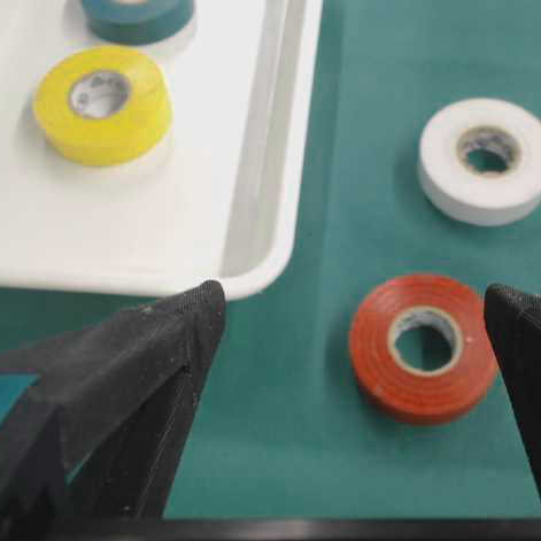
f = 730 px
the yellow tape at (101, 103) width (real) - 0.073 m
